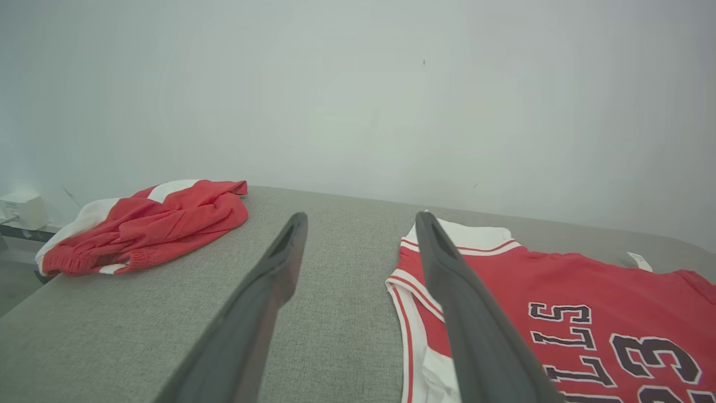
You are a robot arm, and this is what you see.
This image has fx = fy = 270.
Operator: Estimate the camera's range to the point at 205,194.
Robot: roughly 37.3 cm
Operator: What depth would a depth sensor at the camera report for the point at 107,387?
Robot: roughly 18.2 cm
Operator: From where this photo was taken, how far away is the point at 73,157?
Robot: roughly 64.1 cm
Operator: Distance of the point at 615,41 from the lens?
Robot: roughly 51.3 cm
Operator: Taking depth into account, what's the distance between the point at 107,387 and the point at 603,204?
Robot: roughly 94.2 cm
